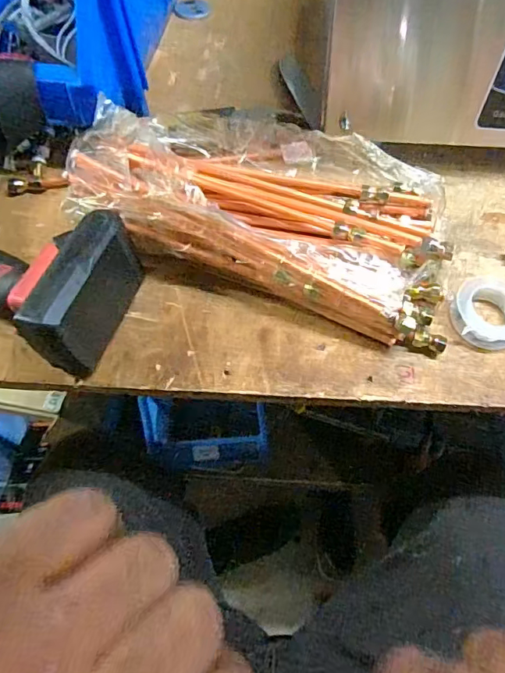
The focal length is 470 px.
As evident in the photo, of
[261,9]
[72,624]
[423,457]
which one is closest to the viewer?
[72,624]

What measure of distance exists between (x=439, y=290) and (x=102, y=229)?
0.864 feet

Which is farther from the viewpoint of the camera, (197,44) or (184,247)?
(197,44)

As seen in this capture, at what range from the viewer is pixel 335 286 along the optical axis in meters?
0.346

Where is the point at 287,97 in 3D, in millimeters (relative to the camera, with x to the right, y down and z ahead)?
(42, -286, 521)

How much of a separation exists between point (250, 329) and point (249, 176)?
0.136 m

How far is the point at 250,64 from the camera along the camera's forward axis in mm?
565

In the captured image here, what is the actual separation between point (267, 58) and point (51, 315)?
451 mm

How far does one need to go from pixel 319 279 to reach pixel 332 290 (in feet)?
0.041

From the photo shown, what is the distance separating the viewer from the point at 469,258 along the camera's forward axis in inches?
16.21

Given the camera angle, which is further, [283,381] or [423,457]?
[423,457]

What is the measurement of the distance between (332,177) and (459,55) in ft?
0.956

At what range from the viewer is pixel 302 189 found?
42.3 cm

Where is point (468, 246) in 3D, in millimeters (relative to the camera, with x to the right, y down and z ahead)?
(209, -89, 418)

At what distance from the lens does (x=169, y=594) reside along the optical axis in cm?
13.8

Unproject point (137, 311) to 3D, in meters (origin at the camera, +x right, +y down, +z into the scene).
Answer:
(-0.091, -0.025, 0.401)

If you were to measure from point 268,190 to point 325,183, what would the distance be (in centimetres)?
5.6

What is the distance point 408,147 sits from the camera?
0.493 m

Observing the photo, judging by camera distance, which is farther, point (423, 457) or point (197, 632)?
point (423, 457)

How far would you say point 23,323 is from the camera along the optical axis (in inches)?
12.52

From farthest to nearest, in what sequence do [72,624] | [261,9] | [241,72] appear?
[261,9], [241,72], [72,624]

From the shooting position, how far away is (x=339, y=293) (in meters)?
0.348

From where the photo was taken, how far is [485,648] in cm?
15.1
